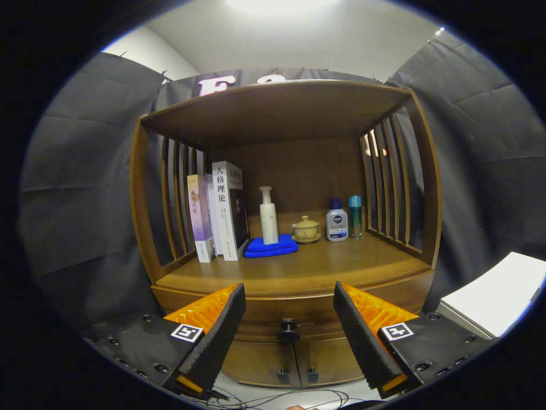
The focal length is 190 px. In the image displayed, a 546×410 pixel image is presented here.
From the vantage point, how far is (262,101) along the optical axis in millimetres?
305

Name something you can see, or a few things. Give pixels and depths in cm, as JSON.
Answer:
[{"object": "drawer", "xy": [288, 319], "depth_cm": 25.5}, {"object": "countertop", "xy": [300, 267], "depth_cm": 35.1}]

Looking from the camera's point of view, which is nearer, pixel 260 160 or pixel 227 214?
pixel 227 214

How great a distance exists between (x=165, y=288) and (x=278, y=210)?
0.427 m

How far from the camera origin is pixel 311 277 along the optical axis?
0.305 m

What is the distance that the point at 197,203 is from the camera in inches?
16.13

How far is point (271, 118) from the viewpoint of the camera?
397 mm

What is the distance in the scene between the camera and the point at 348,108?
33.5cm

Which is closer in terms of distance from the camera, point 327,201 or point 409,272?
point 409,272

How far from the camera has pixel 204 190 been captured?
0.437m

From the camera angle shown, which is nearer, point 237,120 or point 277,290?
point 277,290

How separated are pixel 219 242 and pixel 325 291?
0.296 m

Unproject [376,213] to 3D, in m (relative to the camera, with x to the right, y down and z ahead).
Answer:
(0.300, 0.025, 0.482)

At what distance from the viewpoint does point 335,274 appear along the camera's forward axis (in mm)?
300

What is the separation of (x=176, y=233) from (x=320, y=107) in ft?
1.557

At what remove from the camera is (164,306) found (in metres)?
0.279

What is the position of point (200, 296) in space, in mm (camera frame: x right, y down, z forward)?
(-129, 177, 266)

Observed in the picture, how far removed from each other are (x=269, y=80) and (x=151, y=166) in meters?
1.046
